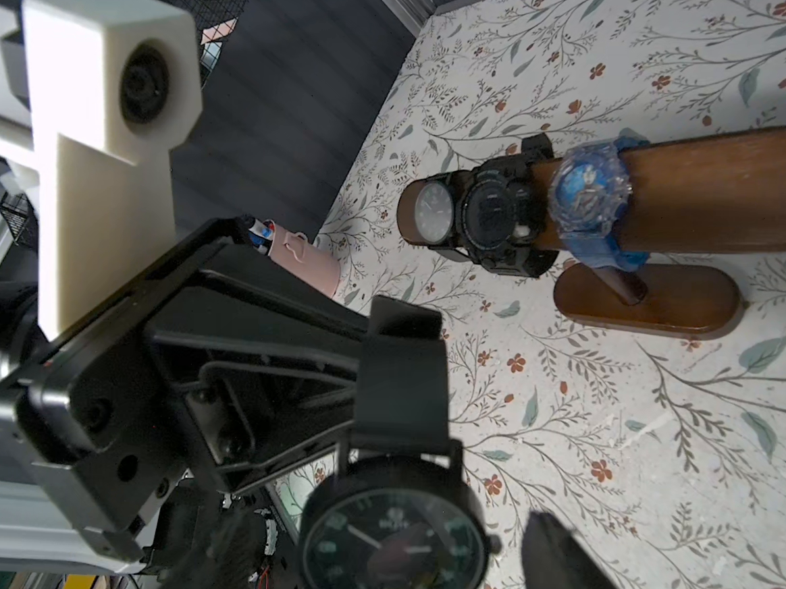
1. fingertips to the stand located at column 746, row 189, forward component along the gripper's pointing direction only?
About 11.7 cm.
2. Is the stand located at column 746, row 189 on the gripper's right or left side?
Right.
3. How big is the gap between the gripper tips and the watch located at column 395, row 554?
About 0.7 cm.
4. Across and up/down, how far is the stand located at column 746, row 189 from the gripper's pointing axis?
Right 14.2 cm / up 3.6 cm.
